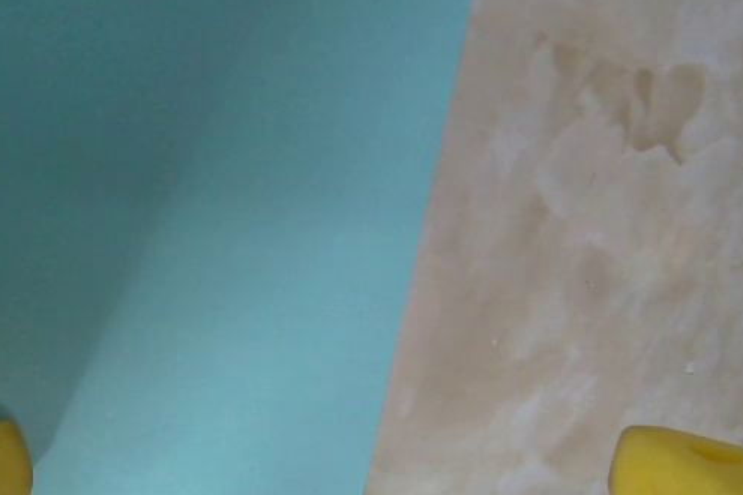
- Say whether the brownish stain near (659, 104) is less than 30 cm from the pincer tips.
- yes
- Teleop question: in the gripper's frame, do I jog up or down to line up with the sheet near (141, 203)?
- up
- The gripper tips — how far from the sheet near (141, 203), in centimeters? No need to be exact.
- approx. 5 cm
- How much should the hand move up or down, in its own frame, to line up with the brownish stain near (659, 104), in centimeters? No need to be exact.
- up 3 cm
